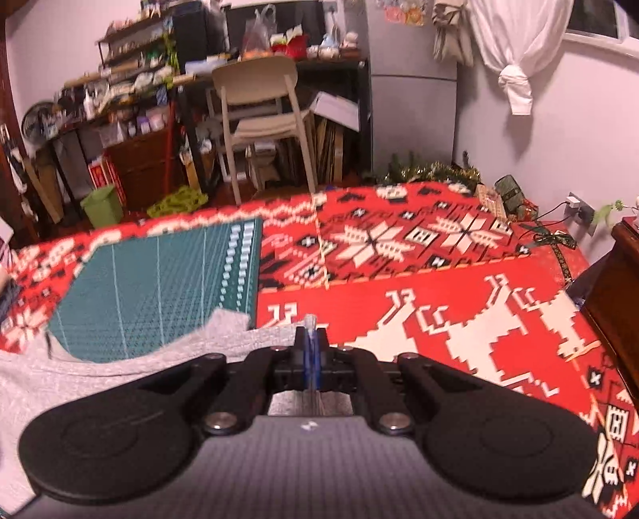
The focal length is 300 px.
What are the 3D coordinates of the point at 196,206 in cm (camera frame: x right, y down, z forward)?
(-58.9, -29.4, 147.4)

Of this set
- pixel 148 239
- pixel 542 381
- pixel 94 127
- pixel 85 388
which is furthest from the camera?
pixel 94 127

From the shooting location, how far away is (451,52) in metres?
1.045

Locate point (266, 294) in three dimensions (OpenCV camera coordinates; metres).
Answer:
(-0.042, 0.032, 0.296)

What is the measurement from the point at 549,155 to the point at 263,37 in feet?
4.881

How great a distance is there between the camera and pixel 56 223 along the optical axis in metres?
1.828

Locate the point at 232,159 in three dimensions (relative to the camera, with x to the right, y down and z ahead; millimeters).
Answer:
(-332, -449, 1215)

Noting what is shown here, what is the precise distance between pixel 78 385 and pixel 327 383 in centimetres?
25.2

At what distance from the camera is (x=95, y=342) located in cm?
25.2

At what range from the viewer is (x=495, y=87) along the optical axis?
3.399 ft

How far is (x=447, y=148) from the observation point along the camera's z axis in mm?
1488

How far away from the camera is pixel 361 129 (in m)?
1.476

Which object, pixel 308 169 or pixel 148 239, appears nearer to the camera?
pixel 148 239

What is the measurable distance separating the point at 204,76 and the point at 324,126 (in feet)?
2.256

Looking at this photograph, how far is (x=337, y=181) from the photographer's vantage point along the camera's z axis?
1.682 metres

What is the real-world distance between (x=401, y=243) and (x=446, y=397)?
0.961 feet

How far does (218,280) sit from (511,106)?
1.231m

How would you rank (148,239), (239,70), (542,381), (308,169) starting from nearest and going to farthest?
(542,381)
(148,239)
(239,70)
(308,169)

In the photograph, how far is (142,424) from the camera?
4.7cm

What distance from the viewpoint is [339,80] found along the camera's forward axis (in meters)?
1.396

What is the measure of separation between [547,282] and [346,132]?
151.8cm

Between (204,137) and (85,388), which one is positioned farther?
(204,137)

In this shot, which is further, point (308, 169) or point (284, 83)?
point (308, 169)
